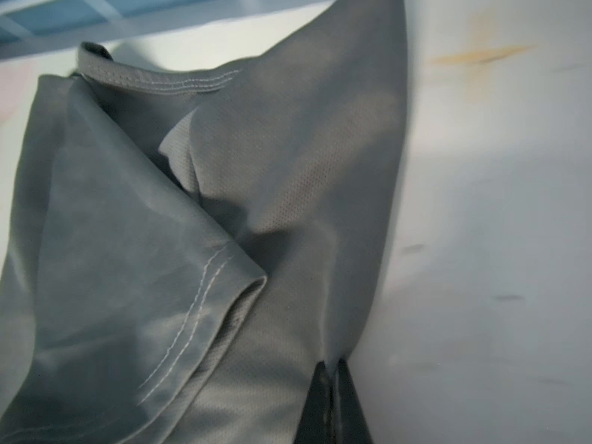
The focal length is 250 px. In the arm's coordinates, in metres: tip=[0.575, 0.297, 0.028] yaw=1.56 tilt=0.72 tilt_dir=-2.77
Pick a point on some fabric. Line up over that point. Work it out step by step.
Fabric: at (204, 189)
Spot straight below the gripper: (330, 368)
Error right in the image ≈ -0.052 m
Error up in the image ≈ 0.069 m
Image right, in the arm's axes = (cos(yaw), sin(yaw)) = (cos(1.56), sin(1.56)) = (0.011, 1.000)
Image up, in the arm's axes = (-sin(yaw), cos(yaw)) = (-1.000, 0.011)
Move = error right × image right + error up × image up = -0.052 × (0.011, 1.000) + 0.069 × (-1.000, 0.011) = (-0.070, -0.051) m
New position = tip + move = (0.575, 0.297) + (-0.070, -0.051) = (0.505, 0.246) m
Distance to move = √((-0.070)² + (-0.051)²) = 0.087 m
Already lined up (within 0.02 m)? 0.087 ≥ 0.02, so no
